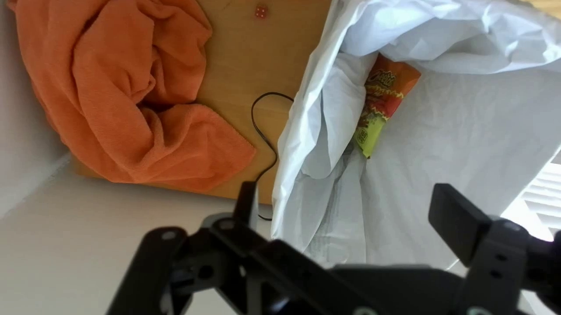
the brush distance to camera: Brush not found
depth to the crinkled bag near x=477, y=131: 33.8 cm
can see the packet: 1
